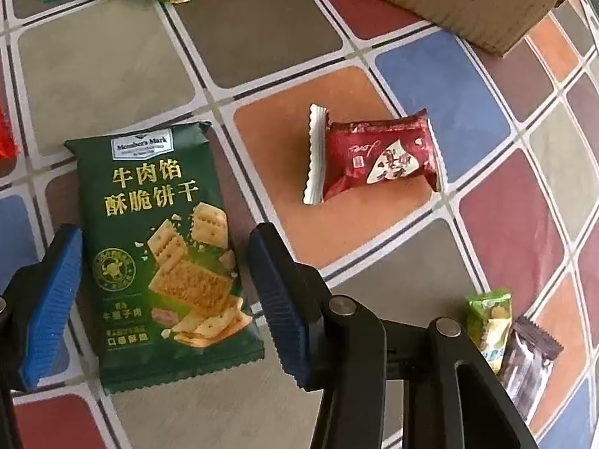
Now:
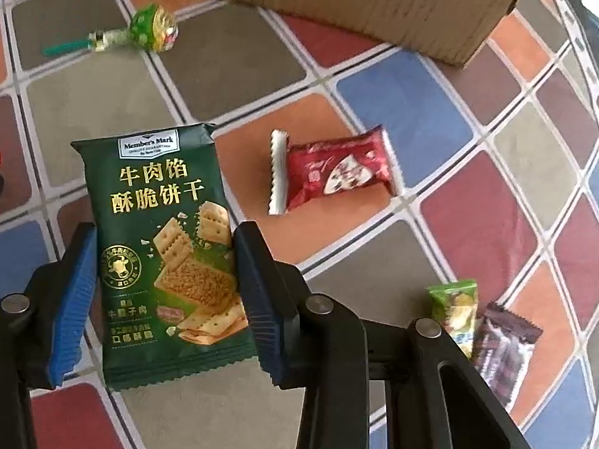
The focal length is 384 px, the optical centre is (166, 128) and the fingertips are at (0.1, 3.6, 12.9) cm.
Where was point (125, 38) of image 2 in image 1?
out of view
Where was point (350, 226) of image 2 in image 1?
[388, 222]
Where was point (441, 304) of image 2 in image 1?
[479, 317]
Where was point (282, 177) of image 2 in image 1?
[320, 160]
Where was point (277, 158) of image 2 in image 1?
[315, 137]
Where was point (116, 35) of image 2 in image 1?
out of view
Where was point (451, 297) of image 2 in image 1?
[488, 310]
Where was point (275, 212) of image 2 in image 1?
[310, 200]
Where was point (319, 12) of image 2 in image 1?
out of view
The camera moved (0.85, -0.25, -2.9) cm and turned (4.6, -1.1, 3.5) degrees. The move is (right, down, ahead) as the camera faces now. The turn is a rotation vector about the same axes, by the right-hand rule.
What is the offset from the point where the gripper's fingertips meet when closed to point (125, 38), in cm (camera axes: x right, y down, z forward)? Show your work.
Same point in image 1: out of view, so can't triangulate
Depth ≈ 20.1 cm
Right of the camera = (x - centre x) * depth / focal length = (125 - 166) * 20.1 / 384 = -2.1 cm
Down from the camera = (y - centre y) * depth / focal length = (38 - 128) * 20.1 / 384 = -4.7 cm
From the fingertips = (right, down, depth) - fingertips = (-2.1, -4.7, 20.1) - (0.1, 3.6, 12.9) = (-2.2, -8.3, 7.2) cm
Between the fingers? no
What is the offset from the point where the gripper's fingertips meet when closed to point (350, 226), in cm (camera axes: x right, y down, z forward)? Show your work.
Same point in image 1: (388, 222)
Lens distortion: too large to triangulate
Depth ≈ 14.7 cm
Right of the camera ≈ 7.9 cm
Down from the camera ≈ 4.2 cm
From the fingertips = (right, down, depth) - fingertips = (7.9, 4.2, 14.7) - (0.1, 3.6, 12.9) = (7.8, 0.6, 1.8) cm
Between the fingers? no
